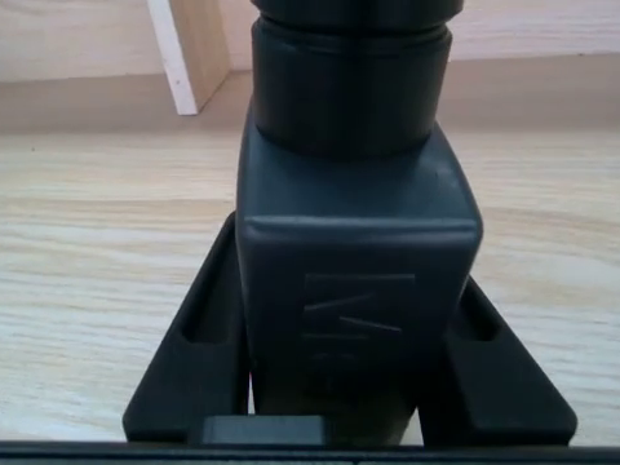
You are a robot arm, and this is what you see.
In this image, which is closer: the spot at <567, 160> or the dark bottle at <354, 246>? Closer: the dark bottle at <354, 246>
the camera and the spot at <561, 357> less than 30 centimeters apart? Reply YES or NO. YES
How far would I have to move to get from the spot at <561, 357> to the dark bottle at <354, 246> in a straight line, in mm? The distance is about 147 millimeters.
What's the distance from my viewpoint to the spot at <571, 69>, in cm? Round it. The depth is 34 centimeters.
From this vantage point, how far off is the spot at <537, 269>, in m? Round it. I'd estimate 0.20 meters.
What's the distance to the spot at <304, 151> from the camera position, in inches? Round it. It's about 3 inches away.
